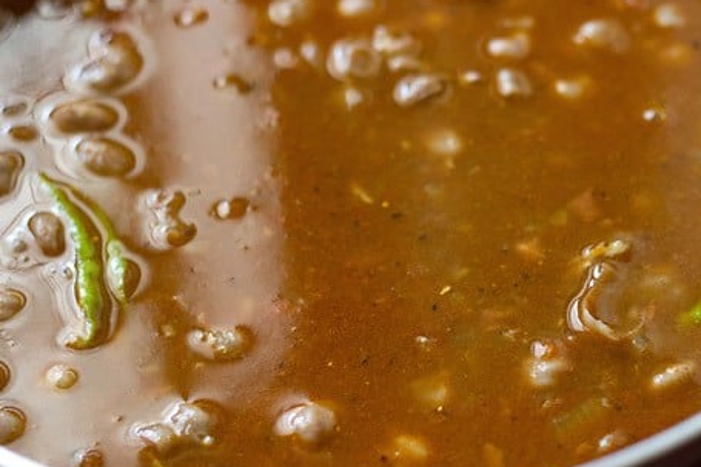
I'd like the distance from the camera to the green chili at x=85, y=268. Use cm.
48.3
How far from the camera would you say the spot at x=93, y=71 is in cm?
53.4
Estimate the camera's range to the spot at x=20, y=91. Use cm.
53.4
I'm checking: the spot at x=697, y=51 further than 100 centimeters from the camera? Reply YES or NO.
NO
From where this photo was taken, how far away is the spot at x=650, y=188 in cm?
50.1
Measure how far the green chili at x=85, y=268 and the spot at x=93, y=71 are from each other. Use cm.
7.6
